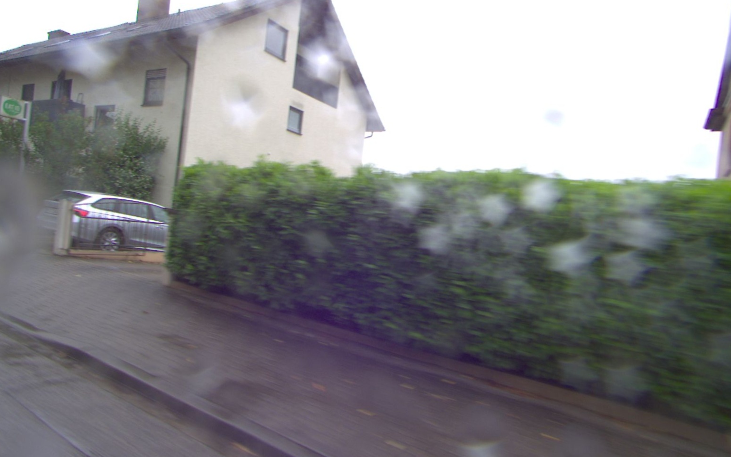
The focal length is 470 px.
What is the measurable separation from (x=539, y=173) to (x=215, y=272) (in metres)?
4.51

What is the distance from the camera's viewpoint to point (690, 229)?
12.9 feet

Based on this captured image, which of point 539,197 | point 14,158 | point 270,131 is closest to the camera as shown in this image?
point 539,197

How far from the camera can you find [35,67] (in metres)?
21.6

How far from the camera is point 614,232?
4196 millimetres

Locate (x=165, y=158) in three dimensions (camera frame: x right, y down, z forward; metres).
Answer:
(-6.96, -2.33, 16.25)

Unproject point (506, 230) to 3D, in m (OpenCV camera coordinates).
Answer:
(1.40, 0.02, 4.64)

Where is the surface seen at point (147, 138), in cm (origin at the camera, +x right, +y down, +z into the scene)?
(-775, -306, 1656)

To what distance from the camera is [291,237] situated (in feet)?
19.3

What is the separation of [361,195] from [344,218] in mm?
329

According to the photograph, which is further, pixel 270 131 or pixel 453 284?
pixel 270 131

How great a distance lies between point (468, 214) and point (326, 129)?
17948 millimetres

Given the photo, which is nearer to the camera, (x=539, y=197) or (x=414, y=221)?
(x=539, y=197)

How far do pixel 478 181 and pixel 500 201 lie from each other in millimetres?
422

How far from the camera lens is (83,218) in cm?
1004

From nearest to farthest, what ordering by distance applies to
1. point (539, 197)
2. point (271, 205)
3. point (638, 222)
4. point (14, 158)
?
1. point (638, 222)
2. point (539, 197)
3. point (271, 205)
4. point (14, 158)

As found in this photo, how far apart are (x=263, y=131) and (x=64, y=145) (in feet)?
24.7

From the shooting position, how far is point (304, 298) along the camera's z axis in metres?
5.79

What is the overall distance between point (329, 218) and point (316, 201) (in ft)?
1.16

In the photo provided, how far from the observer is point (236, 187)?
6830mm

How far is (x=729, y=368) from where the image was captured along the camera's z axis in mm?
3641

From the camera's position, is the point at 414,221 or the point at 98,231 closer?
the point at 414,221

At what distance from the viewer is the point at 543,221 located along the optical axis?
4527 millimetres
